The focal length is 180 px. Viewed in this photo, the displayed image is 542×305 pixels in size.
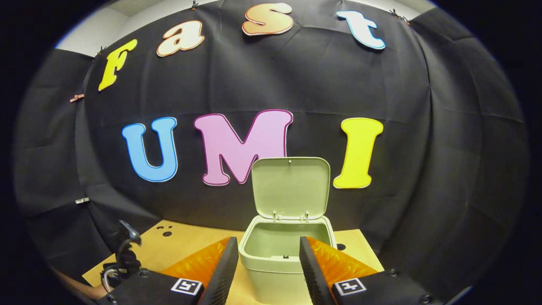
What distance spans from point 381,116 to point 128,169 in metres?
1.122

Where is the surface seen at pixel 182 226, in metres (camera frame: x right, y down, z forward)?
(-0.492, 0.453, 0.792)

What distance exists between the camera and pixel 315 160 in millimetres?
394

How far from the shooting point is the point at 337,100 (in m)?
0.536

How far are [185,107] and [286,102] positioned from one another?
370 mm

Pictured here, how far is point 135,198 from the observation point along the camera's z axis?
2.353ft

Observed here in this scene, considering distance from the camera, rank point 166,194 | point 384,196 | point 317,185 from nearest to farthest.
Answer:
point 317,185, point 384,196, point 166,194

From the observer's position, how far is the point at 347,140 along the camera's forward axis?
1.845 feet

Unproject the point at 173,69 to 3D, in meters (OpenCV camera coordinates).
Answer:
(-0.385, -0.391, 0.547)

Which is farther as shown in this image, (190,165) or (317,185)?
(190,165)

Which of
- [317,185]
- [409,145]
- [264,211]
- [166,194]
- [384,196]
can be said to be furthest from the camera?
[166,194]

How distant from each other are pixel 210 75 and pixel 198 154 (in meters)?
0.339

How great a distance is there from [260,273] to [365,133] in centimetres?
56.6

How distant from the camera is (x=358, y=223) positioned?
26.79 inches

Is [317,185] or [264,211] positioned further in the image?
[264,211]

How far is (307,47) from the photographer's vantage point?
505 mm

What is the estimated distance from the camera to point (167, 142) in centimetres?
60.7

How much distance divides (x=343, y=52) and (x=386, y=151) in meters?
0.443

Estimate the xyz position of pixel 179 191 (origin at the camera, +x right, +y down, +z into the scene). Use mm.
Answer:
(-408, 191, 684)

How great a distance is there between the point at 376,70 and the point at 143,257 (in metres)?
1.283

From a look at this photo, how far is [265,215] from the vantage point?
0.463 m

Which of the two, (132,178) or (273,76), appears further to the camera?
(132,178)

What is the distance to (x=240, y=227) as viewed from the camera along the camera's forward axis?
757 millimetres
